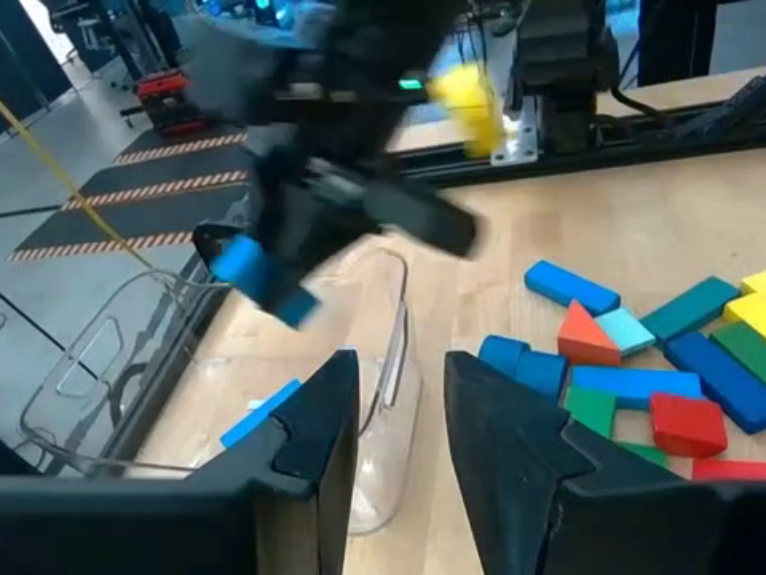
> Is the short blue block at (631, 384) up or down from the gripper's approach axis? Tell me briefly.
It's down in the gripper's frame.
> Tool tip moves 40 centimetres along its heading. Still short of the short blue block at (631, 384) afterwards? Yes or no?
no
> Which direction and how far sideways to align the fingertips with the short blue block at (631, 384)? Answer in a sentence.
For the fingers to line up with the short blue block at (631, 384), the hand should shift 16.7 centimetres right.
